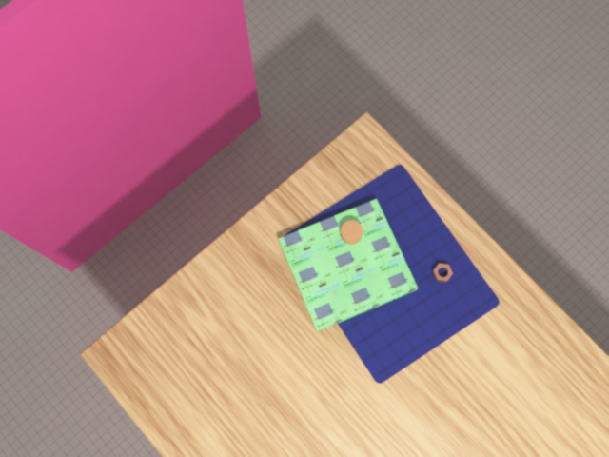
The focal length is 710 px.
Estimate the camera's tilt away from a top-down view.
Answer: 15°.
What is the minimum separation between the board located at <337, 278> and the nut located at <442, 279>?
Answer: 3.4 cm.
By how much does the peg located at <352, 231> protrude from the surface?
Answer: 1.8 cm.
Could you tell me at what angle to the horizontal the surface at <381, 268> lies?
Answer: 0°.
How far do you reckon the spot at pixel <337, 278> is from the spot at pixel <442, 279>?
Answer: 16.0 cm.
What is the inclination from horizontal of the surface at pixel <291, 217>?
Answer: 0°.
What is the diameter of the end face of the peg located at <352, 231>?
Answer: 3.4 cm.
